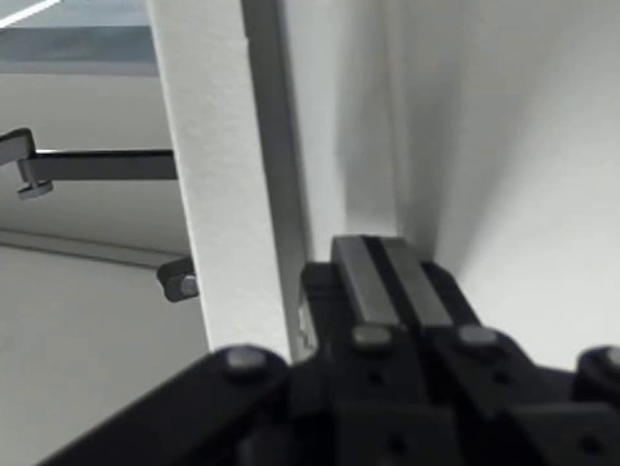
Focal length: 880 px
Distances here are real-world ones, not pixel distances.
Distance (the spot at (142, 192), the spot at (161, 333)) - 81 cm
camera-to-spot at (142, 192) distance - 391 cm
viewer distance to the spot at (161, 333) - 336 cm
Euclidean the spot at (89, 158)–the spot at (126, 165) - 4 cm
